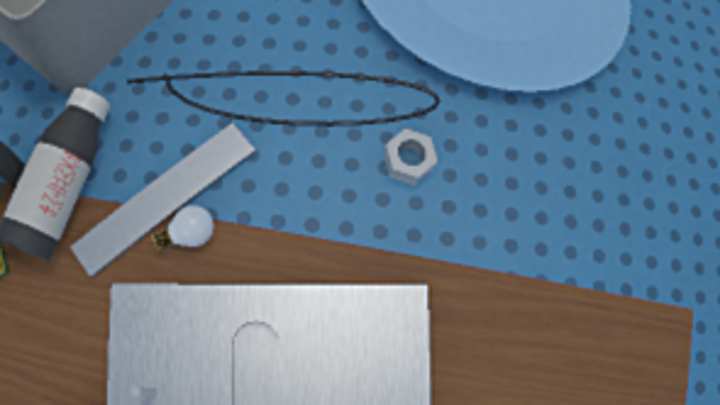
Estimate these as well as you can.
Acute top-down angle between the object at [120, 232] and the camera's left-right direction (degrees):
40
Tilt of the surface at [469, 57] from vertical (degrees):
75
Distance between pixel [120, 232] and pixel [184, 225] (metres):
0.052
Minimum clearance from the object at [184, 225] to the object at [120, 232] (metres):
0.007
